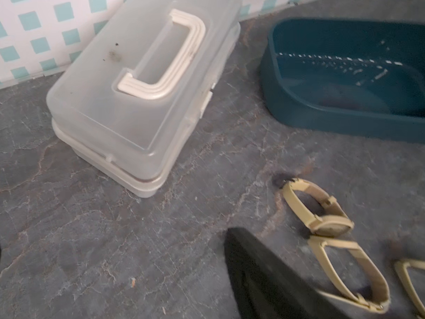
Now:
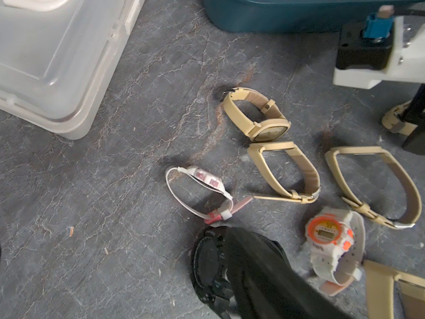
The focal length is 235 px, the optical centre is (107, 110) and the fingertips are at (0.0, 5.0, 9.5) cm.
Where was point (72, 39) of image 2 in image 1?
[167, 123]
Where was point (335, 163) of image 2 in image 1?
[406, 276]
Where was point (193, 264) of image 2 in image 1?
out of view
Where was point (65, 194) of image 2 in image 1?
[130, 246]
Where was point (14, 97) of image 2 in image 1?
[112, 156]
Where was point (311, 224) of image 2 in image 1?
out of view
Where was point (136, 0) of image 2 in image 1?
[209, 93]
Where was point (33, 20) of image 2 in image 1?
[136, 103]
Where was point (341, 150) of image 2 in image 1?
[412, 263]
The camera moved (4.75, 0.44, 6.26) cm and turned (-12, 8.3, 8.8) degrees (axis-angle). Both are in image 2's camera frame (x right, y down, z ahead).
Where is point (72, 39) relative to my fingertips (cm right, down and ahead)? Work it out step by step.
Same point in image 1: (167, 123)
Lens distortion: small
Without the rotation = (167, 123) rotated by (12, -8.3, -8.8) degrees = (130, 67)
Disparity in x = 130 − 72 = 58 px
Pixels from centre = 130 − 107 = 23 px
Depth = (focal length × move right − pixels from centre × move ahead) / disparity = (235 × 4.75 − 23 × 6.26) / 58 = (1116.25 − 143.98) / 58 = 972.27 / 58 = 16.8 cm
Right of the camera ≈ -2.5 cm
Down from the camera ≈ -4.7 cm
Offset = (right, down, depth) − fingertips = (-2.5, -4.7, 16.8) − (0.0, 5.0, 9.5) = (-2.5, -9.7, 7.3) cm
Between the fingers? no
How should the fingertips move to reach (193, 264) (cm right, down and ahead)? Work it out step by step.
Same point in image 1: out of view, so can't triangulate
Depth ≈ 21.6 cm
Right of the camera ≈ 7.9 cm
Down from the camera ≈ 13.2 cm
Offset = (right, down, depth) − fingertips = (7.9, 13.2, 21.6) − (0.0, 5.0, 9.5) = (7.9, 8.2, 12.1) cm
Between the fingers? no
